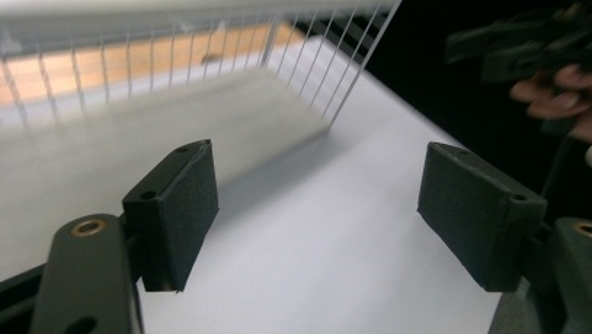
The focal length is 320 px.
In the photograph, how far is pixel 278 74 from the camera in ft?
1.644

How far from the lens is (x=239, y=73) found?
46.6 centimetres

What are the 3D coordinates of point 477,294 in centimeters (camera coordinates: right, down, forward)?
(21.3, 14.9, 36.4)

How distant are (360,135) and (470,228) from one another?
1.354 feet

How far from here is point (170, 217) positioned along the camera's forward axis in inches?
2.91

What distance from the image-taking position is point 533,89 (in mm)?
280

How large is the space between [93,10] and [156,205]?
0.118m

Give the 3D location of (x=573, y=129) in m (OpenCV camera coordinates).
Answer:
(0.266, -0.036, 0.298)

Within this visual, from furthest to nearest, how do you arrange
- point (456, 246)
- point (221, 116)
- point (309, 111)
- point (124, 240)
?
point (309, 111)
point (221, 116)
point (456, 246)
point (124, 240)

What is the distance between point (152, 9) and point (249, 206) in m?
0.219

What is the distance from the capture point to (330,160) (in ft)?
1.410

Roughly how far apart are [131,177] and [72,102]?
0.387 feet

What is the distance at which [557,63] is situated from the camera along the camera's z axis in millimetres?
235

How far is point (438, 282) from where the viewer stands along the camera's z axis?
1.170 ft

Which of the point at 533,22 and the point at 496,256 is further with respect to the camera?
the point at 533,22

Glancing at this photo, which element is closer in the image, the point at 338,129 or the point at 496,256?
the point at 496,256

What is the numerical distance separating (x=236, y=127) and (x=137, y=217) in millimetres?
328

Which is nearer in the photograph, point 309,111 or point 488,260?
point 488,260

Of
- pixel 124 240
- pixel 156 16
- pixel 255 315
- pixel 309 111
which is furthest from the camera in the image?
pixel 309 111

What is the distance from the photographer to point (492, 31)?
290 millimetres

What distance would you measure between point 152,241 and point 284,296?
9.42 inches

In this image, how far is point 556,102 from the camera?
271 millimetres

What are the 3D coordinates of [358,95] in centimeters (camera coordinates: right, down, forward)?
(11.2, -12.9, 56.5)
